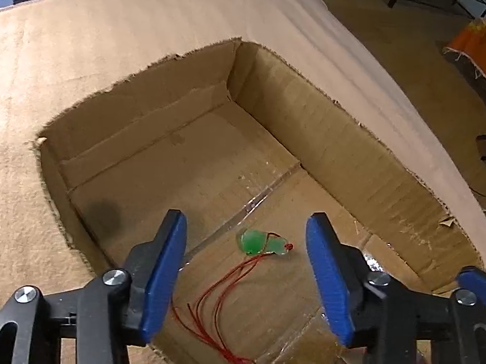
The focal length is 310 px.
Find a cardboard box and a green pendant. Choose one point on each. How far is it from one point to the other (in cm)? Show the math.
Cardboard box: at (344, 130), depth ≈ 20.7 cm
Green pendant: at (261, 243), depth ≈ 19.4 cm
Difference across the image ≈ 9.4 cm
Depth difference = 20.7 - 19.4 = 1.3 cm
Straight-line distance = √(difference across the image² + depth difference²) = √(9.4² + 1.3²) = 9.5 cm
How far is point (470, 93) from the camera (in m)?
1.167
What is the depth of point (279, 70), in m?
0.220
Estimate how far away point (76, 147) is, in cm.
16.7
